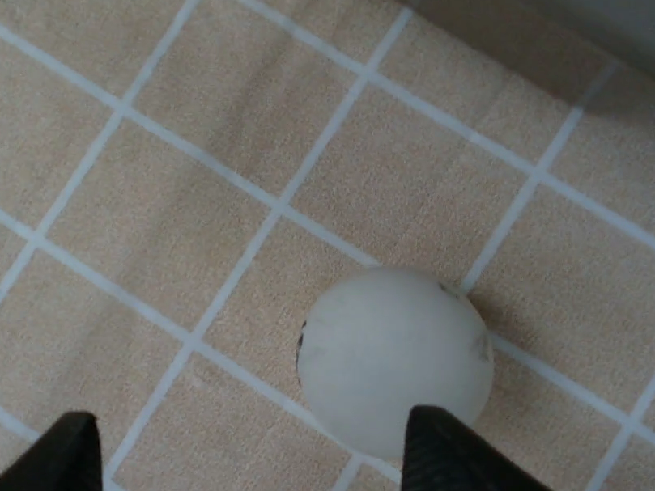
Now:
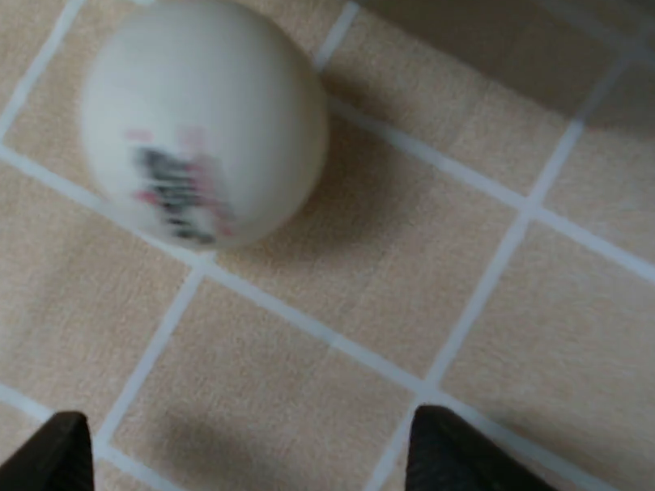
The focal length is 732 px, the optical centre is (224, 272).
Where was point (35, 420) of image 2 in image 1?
[145, 320]
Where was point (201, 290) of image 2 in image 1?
[277, 226]
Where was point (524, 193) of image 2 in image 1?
[534, 162]
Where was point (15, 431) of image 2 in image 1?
[131, 326]
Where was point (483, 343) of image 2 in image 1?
[496, 276]
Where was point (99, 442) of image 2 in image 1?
[192, 339]
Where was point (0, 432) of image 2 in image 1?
[119, 326]
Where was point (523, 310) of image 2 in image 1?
[528, 252]
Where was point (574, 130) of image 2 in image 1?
[575, 115]
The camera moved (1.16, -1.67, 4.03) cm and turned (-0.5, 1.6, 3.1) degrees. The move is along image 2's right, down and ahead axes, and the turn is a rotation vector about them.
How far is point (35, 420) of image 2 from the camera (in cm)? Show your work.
In image 1: (145, 320)
Lens distortion: small
With the camera's turn undone = (145, 320) rotated by (0.5, -1.6, -3.1) degrees = (127, 319)
Parallax in y = 319 - 420 = -101 px
Pixels from centre = 319 - 272 = 47 px
Depth = (focal length · move down - pixels from centre · move ahead) / parallax = (732 · (-1.67) - 47 · 4.03) / (-101) = (-1222.44 - 189.41) / (-101) = -1411.85 / (-101) = 14.0 cm
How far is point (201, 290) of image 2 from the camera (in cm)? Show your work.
In image 1: (277, 226)
Lens distortion: small
With the camera's turn undone = (277, 226) rotated by (0.5, -1.6, -3.1) degrees = (254, 217)
Parallax in y = 217 - 290 = -73 px
Pixels from centre = 217 - 272 = -55 px
Depth = (focal length · move down - pixels from centre · move ahead) / parallax = (732 · (-1.67) - (-55) · 4.03) / (-73) = (-1222.44 - (-221.65)) / (-73) = -1000.79 / (-73) = 13.7 cm
